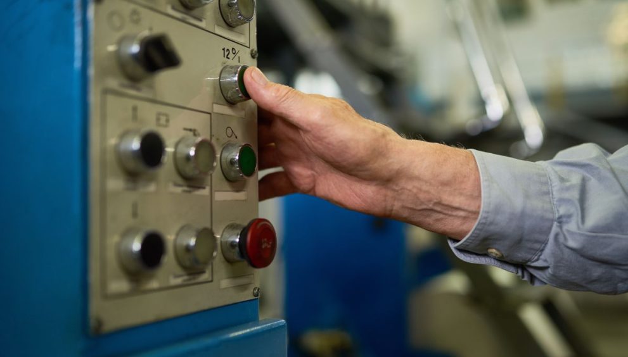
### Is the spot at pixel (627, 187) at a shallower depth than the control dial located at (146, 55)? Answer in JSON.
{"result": false}

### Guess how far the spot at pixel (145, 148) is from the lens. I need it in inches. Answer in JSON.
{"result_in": 21.1}

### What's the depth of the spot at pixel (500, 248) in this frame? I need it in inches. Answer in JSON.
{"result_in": 28.6}

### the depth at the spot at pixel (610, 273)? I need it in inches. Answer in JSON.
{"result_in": 28.6}

